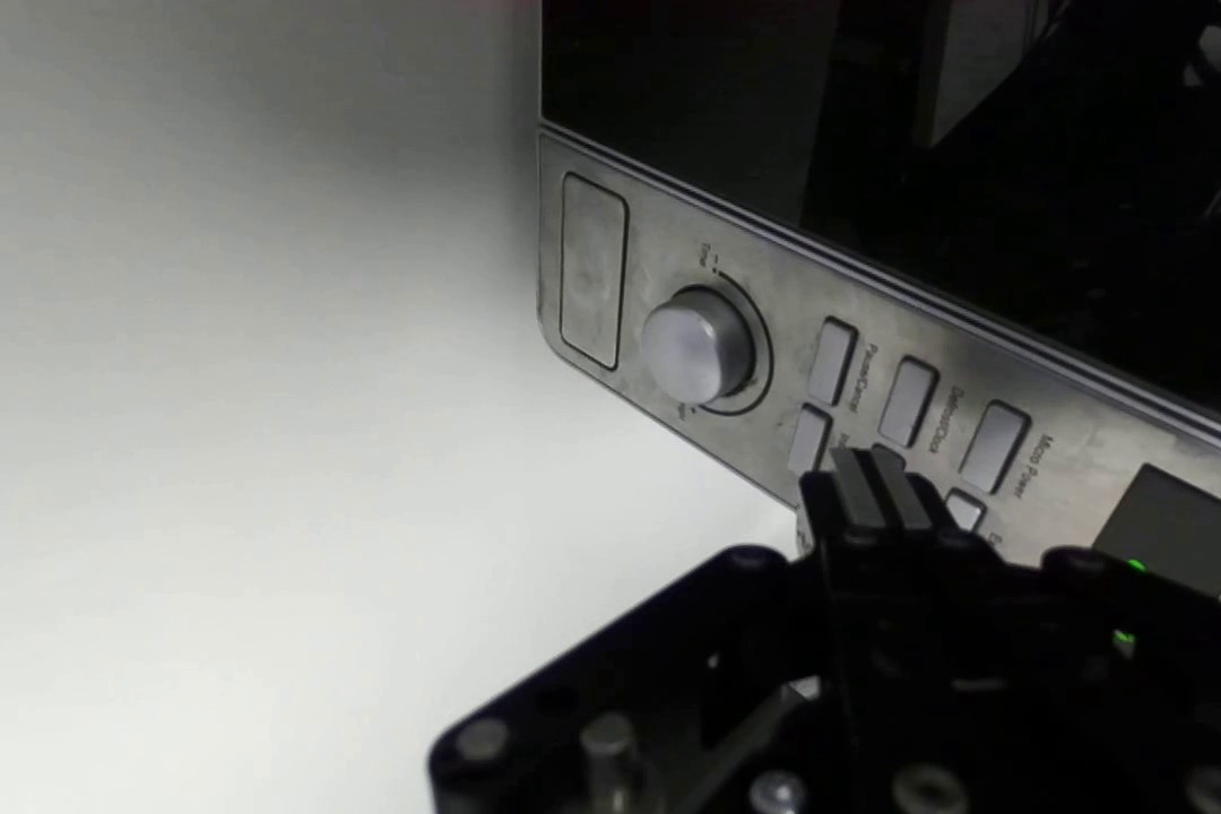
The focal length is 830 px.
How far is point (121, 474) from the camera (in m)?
0.210
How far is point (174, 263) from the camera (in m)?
0.196
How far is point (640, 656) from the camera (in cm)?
10.0
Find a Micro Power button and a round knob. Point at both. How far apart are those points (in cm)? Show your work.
Micro Power button: pixel (995, 448), depth ≈ 18.4 cm
Round knob: pixel (698, 347), depth ≈ 22.1 cm
Gap in the image plane ≈ 7.2 cm
Depth gap = 22.1 - 18.4 = 3.7 cm
Straight-line distance = sqrt(gap in the image plane^2 + depth gap^2) = sqrt(7.2^2 + 3.7^2) = 8.1 cm
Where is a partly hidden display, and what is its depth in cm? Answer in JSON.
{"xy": [1181, 525], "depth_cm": 16.4}
